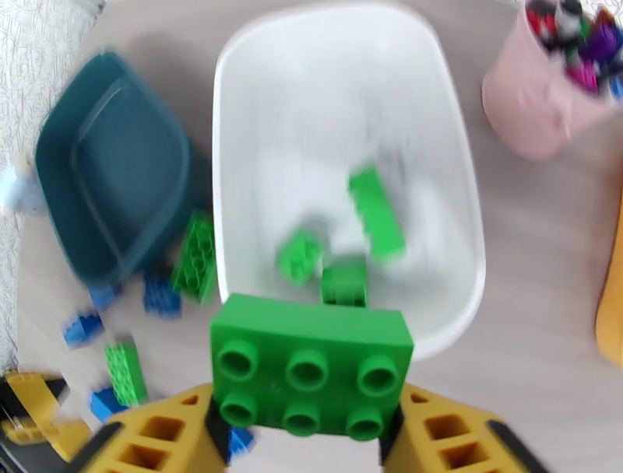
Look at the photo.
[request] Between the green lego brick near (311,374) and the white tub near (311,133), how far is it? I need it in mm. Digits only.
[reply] 220
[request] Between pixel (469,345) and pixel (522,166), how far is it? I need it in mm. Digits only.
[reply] 153
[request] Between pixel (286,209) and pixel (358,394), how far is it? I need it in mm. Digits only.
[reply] 198
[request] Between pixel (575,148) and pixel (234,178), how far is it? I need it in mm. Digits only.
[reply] 298
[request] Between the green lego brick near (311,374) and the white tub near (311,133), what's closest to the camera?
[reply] green lego brick
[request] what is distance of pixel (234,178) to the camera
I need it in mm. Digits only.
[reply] 217
